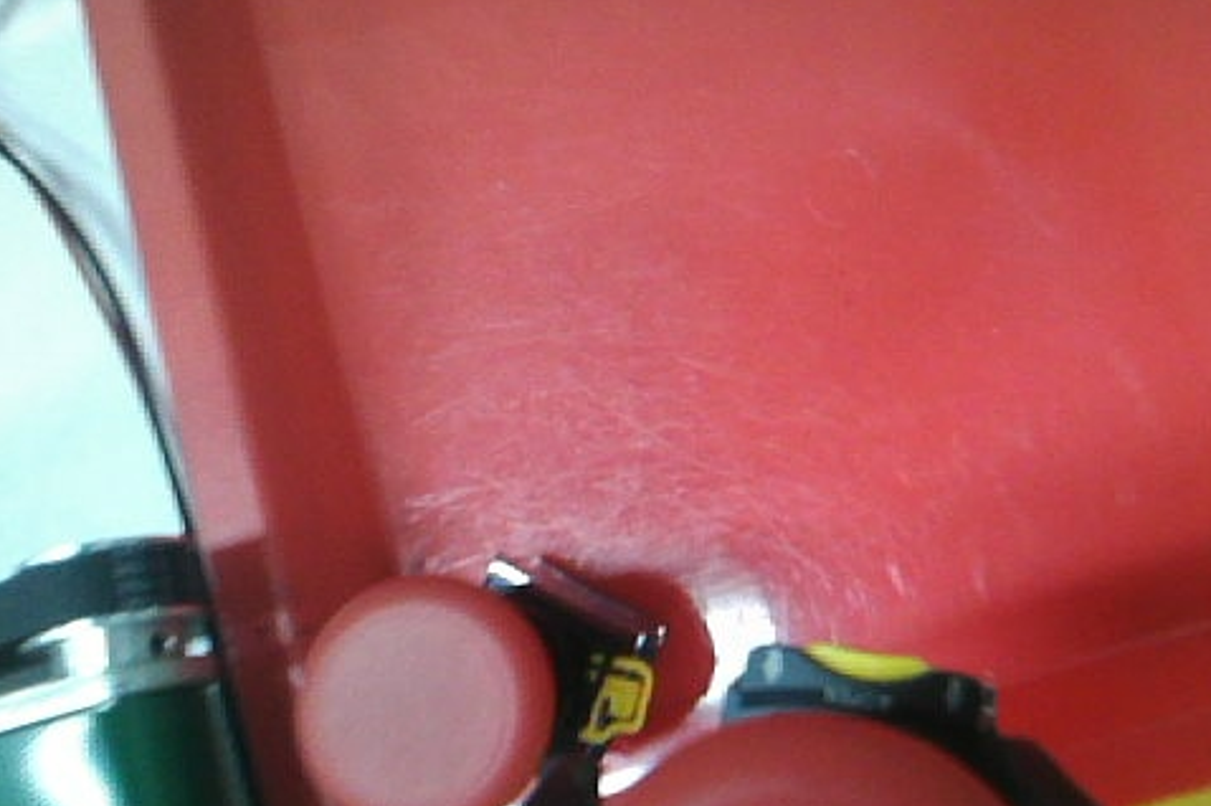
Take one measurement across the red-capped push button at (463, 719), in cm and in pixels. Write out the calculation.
Actual size ≈ 3.7 cm
Opposite edges: (305, 682), (549, 740)
Apparent size = √((549 - 305)² + (740 - 682)²) = 251 px
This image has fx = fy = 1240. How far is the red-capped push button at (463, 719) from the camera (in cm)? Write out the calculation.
Distance = focal length · actual size / apparent size = 1240 · 3.7 / 251 = 18.3 cm
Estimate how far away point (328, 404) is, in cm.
26.3
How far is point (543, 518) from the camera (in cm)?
26.3
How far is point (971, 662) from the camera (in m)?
0.25
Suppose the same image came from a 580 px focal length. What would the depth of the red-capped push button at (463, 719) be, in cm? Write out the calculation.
Distance = focal length · actual size / apparent size = 580 · 3.7 / 251 = 8.5 cm
